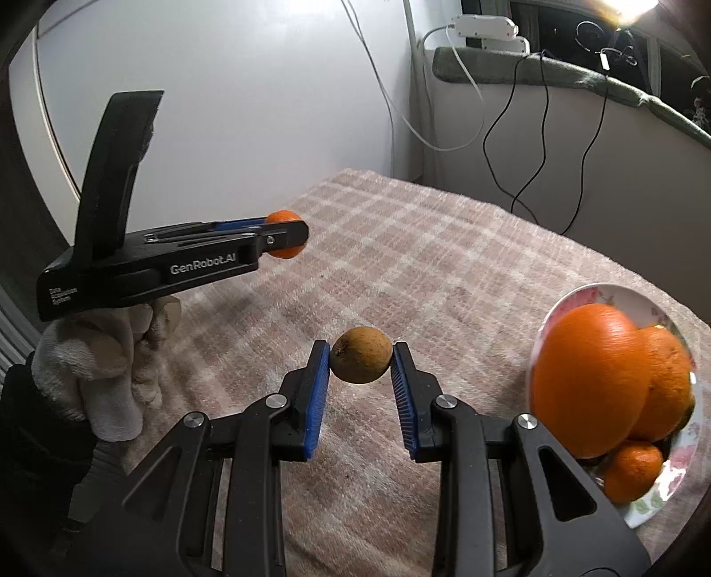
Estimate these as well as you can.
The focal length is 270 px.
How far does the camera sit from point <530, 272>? 0.211 meters
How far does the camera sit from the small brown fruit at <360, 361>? 0.107 meters
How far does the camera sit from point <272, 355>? 0.197 meters
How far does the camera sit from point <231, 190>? 0.316 meters
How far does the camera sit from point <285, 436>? 0.067 meters
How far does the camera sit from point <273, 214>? 0.194 meters
